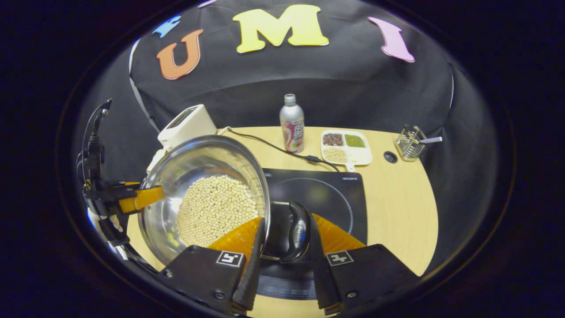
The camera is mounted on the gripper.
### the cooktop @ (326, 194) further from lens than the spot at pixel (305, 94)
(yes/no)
no

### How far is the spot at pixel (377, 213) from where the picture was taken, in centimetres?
around 25.9 cm

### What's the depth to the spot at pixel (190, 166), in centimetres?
around 22.7 cm

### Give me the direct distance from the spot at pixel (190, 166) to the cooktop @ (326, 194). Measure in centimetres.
around 27.9 cm

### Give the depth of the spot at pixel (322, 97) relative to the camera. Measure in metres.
around 0.513 m

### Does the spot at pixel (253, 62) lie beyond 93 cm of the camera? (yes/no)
no

